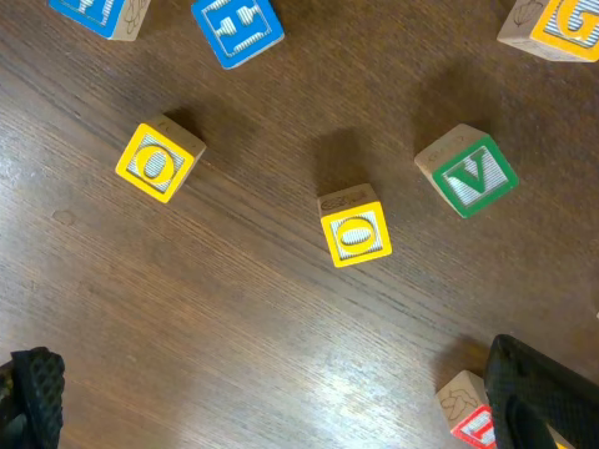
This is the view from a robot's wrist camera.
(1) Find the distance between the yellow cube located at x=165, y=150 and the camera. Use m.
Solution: 0.19 metres
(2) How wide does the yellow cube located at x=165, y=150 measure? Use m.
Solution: 0.03 metres
